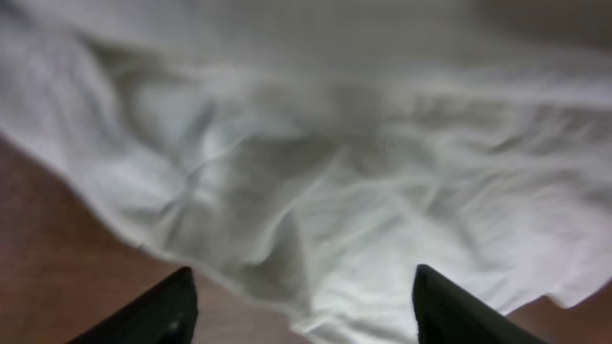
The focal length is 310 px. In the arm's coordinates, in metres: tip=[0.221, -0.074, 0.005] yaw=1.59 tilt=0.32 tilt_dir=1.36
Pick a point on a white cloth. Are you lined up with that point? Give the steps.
White cloth: at (316, 172)
Where the gripper would land: (288, 241)
Offset right in the picture ≈ 0.009 m
Offset up in the picture ≈ 0.027 m
Picture right, in the arm's axes = (cos(yaw), sin(yaw)) = (cos(1.59), sin(1.59)) = (-0.019, 1.000)
Picture up, in the arm's axes = (-sin(yaw), cos(yaw)) = (-1.000, -0.019)
Move = offset right × picture right + offset up × picture up = 0.009 × (-0.019, 1.000) + 0.027 × (-1.000, -0.019) = (-0.027, 0.008) m
Goal = tip + move = (0.221, -0.074) + (-0.027, 0.008) = (0.194, -0.066) m
Length of the move = √((-0.027)² + 0.008²) = 0.028 m
Lined up (within 0.02 m)? 0.028 ≥ 0.02, so no
